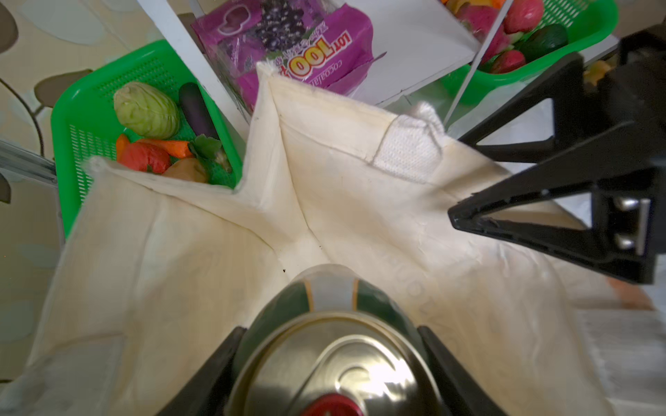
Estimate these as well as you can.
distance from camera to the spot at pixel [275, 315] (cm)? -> Roughly 7.1 cm from the viewpoint.
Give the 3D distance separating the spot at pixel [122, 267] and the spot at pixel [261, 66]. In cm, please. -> They're about 12.6 cm apart.
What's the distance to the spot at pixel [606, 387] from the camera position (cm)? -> Its depth is about 11.9 cm.
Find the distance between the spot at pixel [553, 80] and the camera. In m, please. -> Roughly 0.141 m.
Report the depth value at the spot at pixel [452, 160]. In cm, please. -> Looks like 14.0 cm.
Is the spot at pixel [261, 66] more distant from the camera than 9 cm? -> yep
